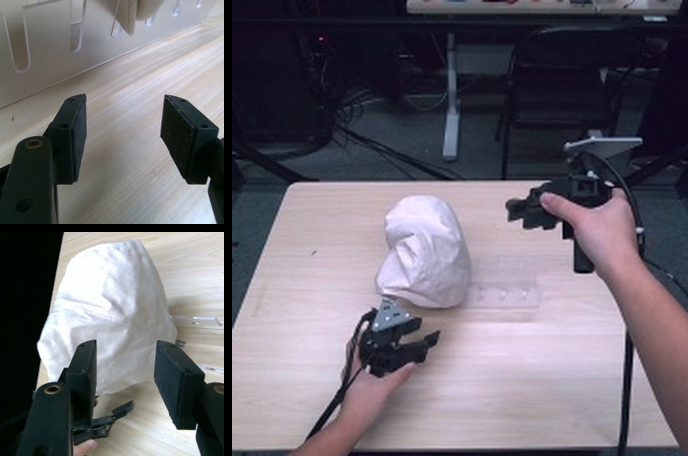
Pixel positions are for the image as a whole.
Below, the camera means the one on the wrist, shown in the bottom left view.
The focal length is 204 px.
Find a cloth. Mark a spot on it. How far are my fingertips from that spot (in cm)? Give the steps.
Where the fingertips would meet: at (124, 355), depth ≈ 11.2 cm
Cloth: at (112, 316), depth ≈ 23.9 cm
Forward = object depth − fingertip depth = 23.9 − 11.2 = 12.7 cm
Right of the fingertips ≈ -0.5 cm
Down from the fingertips ≈ -3.9 cm
Straight-line distance = √(forward² + right² + down²) = √(12.7² + (-0.5)² + (-3.9)²) = 13.3 cm
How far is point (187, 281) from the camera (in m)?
0.352
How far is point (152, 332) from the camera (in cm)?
27.0
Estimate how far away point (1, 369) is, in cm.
87.1
